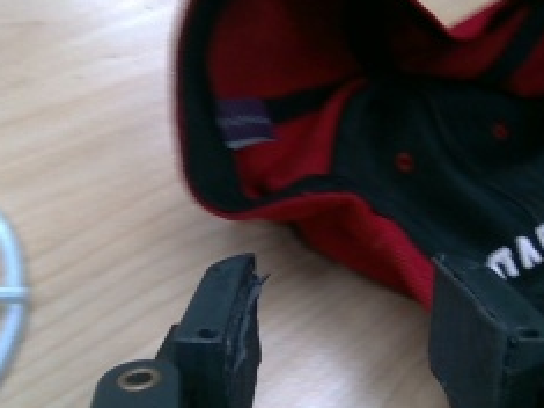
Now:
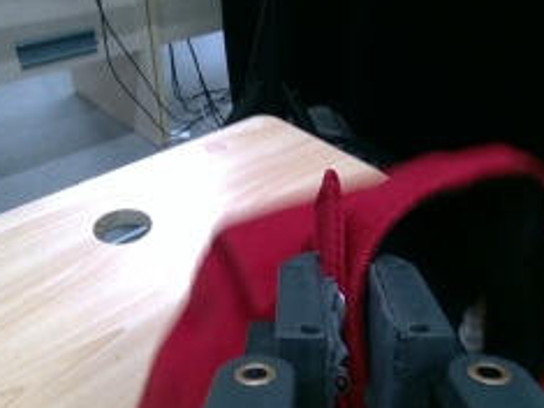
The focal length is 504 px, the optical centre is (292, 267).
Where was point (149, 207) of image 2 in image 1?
out of view
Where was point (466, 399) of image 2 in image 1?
on the gripper
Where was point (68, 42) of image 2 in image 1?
out of view
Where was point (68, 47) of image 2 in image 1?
out of view
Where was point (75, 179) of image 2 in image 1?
out of view
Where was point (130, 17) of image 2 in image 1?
out of view
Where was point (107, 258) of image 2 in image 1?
out of view
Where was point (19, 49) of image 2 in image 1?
out of view
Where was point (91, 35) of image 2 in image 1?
out of view
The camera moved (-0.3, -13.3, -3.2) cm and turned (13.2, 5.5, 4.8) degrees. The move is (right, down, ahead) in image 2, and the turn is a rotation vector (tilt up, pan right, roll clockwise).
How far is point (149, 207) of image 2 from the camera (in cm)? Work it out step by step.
Same point in image 1: out of view, so can't triangulate
Depth by eye ≈ 46.1 cm
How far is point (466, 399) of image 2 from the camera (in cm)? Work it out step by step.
Same point in image 1: it moves with the camera, so can't triangulate
Depth by eye ≈ 6.6 cm
